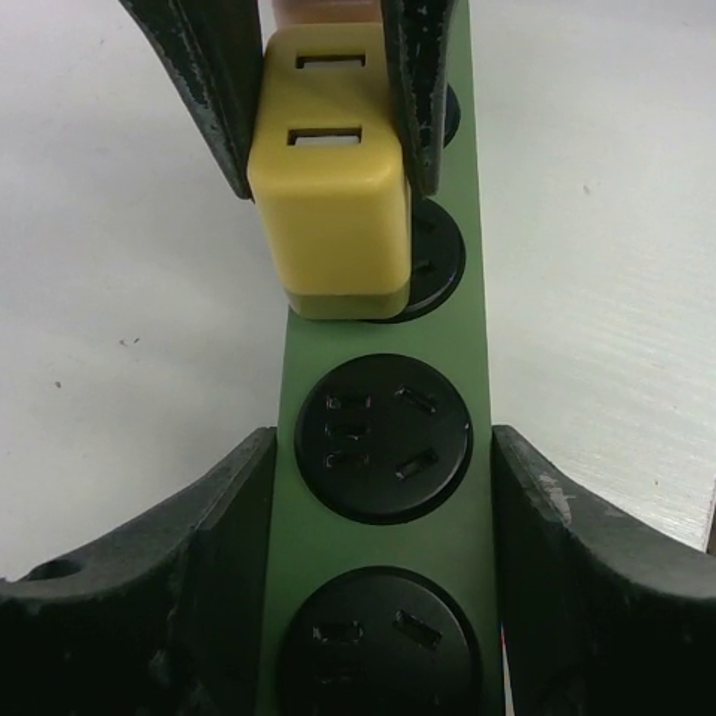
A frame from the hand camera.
Looking through the camera, how would the yellow plug at (325, 160) have to move, left/right, up/down and forward/back, to end up at the socket at (382, 446)?
0.9cm right; 4.9cm down; 2.6cm forward
To reach the yellow plug at (325, 160) in this image, which way should the green power strip at (325, 545) go vertically?
up
Looking at this shot, are the fingertips on the right side of the green power strip at (325, 545)?
yep
